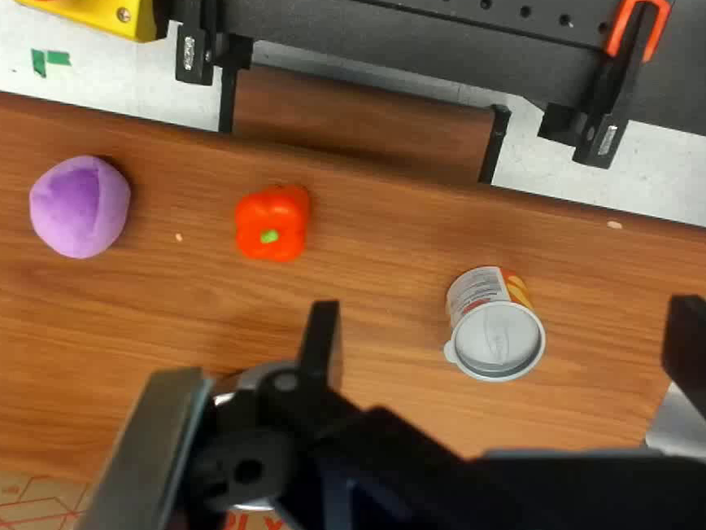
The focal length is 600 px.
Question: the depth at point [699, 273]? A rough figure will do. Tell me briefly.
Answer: Looks like 43 centimetres.

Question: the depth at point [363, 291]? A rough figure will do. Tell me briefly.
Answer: Looks like 46 centimetres.

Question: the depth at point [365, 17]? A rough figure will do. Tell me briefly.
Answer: Looks like 37 centimetres.

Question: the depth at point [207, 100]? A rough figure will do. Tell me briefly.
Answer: Looks like 106 centimetres.

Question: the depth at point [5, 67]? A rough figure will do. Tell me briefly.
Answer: Looks like 110 centimetres.

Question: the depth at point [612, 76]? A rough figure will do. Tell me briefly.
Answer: Looks like 37 centimetres.

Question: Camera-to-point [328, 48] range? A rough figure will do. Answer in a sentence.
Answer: The camera is 39 centimetres from point [328, 48].

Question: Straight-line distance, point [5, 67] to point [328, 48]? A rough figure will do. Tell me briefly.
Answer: About 95 centimetres.

